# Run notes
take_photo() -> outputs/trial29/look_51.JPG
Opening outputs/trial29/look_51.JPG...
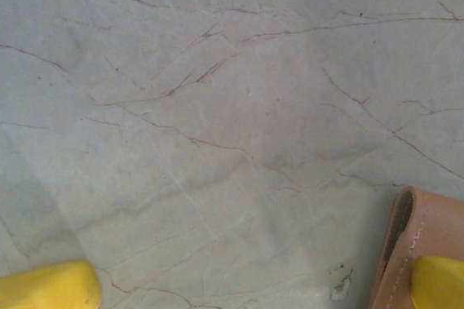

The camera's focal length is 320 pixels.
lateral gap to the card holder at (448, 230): 0.057 m to the right
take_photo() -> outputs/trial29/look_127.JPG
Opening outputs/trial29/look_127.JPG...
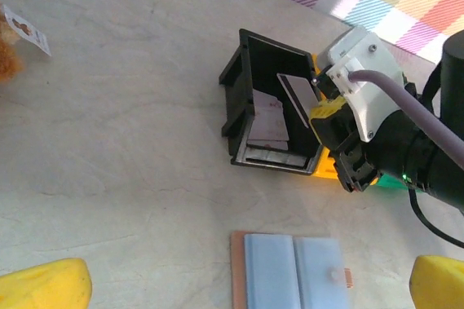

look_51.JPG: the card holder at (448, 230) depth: 0.091 m
